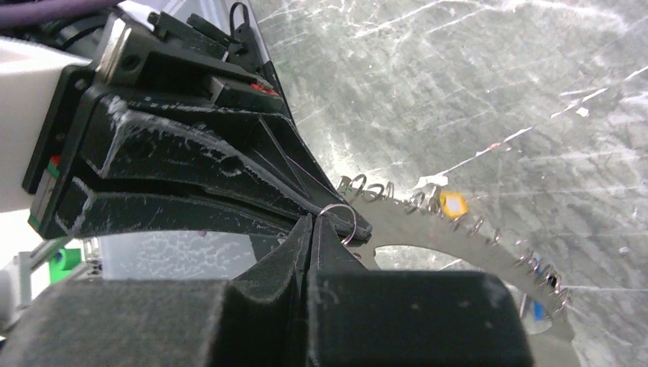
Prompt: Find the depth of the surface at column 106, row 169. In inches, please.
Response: ~3.8 inches

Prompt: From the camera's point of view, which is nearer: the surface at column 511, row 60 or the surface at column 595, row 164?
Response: The surface at column 595, row 164

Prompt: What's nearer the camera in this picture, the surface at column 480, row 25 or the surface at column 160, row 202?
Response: The surface at column 160, row 202

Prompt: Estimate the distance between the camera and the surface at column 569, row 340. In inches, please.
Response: ~10.0 inches

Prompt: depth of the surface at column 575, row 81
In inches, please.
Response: ~10.8 inches

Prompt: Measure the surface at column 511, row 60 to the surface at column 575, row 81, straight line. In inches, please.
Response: ~2.1 inches

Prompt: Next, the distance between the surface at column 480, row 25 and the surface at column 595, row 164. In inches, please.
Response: ~6.4 inches

